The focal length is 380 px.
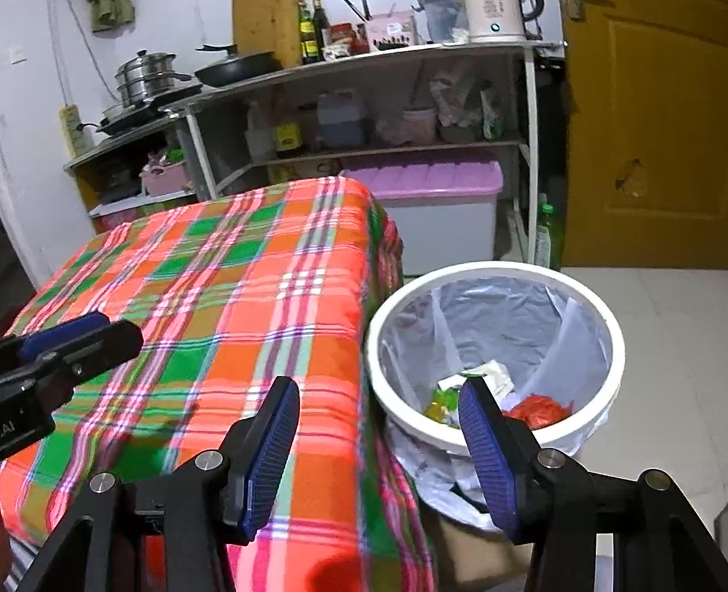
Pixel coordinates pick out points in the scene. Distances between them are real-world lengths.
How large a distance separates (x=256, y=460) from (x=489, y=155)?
4.275 feet

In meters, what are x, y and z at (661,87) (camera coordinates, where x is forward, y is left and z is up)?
(0.706, -0.849, 0.600)

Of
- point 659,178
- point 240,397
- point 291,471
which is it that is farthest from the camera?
point 659,178

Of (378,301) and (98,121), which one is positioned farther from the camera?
(98,121)

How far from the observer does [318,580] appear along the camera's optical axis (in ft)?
0.496

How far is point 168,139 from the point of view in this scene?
1.117 metres

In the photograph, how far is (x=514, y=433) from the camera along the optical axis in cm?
8.6

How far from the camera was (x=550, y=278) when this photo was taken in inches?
14.91

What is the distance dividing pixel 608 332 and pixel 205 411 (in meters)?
0.345

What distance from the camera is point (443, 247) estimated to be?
1.137m

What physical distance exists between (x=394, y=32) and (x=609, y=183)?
2.561 ft

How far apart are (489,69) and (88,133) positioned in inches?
64.16

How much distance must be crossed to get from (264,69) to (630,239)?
52.95 inches

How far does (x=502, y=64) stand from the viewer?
41.31 inches

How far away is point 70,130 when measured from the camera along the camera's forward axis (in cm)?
109.2

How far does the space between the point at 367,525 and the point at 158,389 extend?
19.7 centimetres

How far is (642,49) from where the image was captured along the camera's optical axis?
0.661 m

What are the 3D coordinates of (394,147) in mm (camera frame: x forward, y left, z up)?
(1190, -99, 494)

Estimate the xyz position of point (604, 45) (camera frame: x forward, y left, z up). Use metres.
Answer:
(0.699, -0.647, 0.681)

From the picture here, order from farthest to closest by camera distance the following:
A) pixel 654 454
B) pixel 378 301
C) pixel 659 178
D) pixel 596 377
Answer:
pixel 659 178
pixel 654 454
pixel 378 301
pixel 596 377

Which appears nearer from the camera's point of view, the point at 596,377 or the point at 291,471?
the point at 291,471

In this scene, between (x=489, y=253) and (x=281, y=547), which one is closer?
(x=281, y=547)

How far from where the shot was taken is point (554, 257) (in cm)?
107.5
